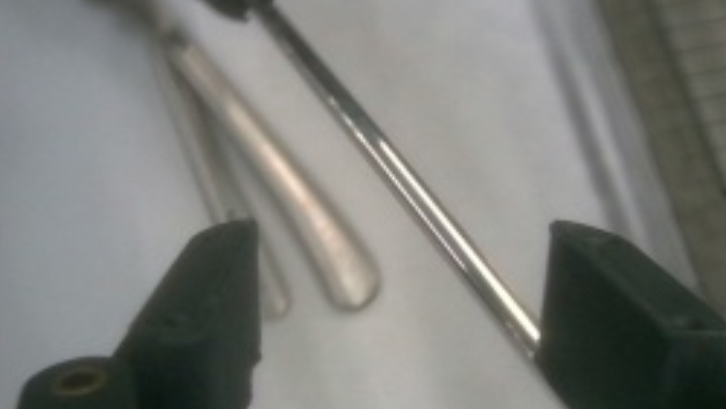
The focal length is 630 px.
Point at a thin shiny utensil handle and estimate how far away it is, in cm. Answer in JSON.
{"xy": [344, 259], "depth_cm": 21.3}
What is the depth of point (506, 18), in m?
0.242
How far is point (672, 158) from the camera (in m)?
0.219
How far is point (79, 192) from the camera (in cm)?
21.1
